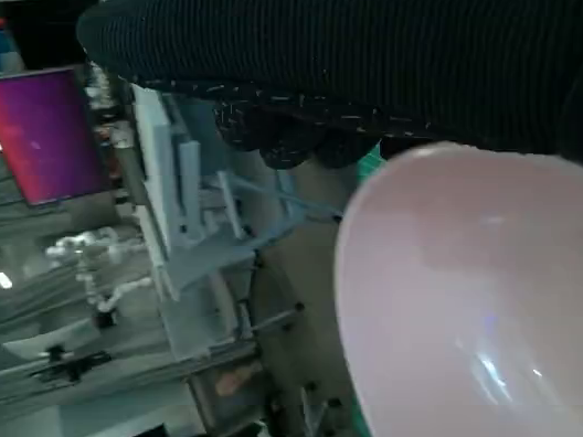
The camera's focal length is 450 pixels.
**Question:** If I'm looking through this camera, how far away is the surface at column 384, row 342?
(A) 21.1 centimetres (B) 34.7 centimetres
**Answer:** (A)

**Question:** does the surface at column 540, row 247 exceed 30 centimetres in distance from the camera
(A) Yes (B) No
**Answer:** (B)

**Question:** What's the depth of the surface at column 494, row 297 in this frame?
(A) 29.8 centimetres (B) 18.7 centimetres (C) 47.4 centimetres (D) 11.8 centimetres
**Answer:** (B)

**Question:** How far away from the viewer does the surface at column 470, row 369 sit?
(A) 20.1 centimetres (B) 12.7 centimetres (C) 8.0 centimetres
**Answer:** (A)

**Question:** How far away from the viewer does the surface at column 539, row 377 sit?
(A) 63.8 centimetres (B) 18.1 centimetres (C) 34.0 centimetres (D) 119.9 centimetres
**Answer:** (B)

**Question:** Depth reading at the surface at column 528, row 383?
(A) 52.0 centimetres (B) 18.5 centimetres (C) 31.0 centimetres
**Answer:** (B)

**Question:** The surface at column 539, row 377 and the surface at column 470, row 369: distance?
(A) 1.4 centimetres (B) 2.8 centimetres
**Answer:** (B)

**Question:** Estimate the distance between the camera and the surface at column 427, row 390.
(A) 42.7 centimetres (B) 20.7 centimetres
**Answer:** (B)

